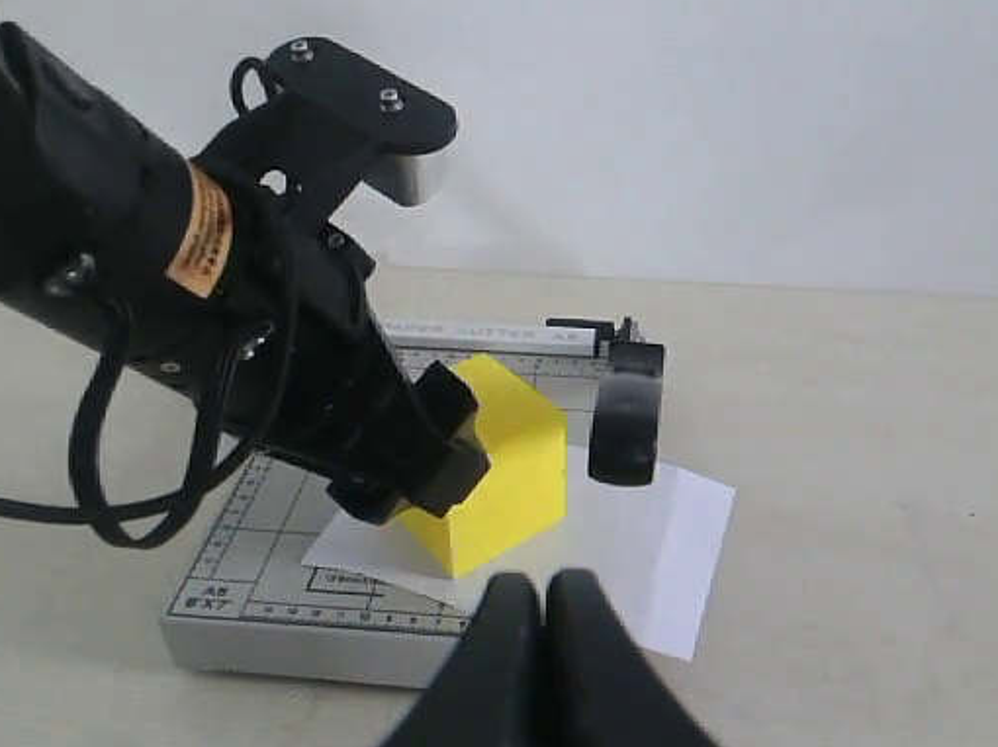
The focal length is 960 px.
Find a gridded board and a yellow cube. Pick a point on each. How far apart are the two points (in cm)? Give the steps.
Gridded board: pixel (249, 613), depth ≈ 40.3 cm
Yellow cube: pixel (519, 499), depth ≈ 41.8 cm
Gap across the image ≈ 12.0 cm
Depth gap = 41.8 - 40.3 = 1.5 cm
Distance = √(gap across the image² + depth gap²) = √(12.0² + 1.5²) = 12.1 cm
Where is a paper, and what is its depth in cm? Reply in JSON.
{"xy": [650, 540], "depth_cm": 43.8}
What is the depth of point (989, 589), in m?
0.46
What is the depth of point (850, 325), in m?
0.64
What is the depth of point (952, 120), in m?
0.60
